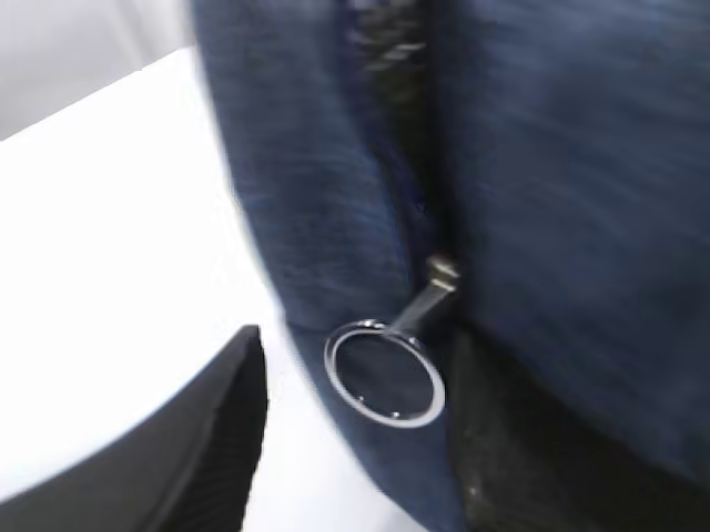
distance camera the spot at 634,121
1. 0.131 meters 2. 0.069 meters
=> 2
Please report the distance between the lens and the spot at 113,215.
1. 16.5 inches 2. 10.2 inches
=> 1
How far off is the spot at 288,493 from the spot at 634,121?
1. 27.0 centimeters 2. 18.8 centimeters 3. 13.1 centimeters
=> 2
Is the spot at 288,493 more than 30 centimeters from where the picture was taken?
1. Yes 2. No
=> 2
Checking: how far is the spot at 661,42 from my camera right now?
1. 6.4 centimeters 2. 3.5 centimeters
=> 1
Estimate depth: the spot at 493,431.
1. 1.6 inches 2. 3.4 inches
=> 2
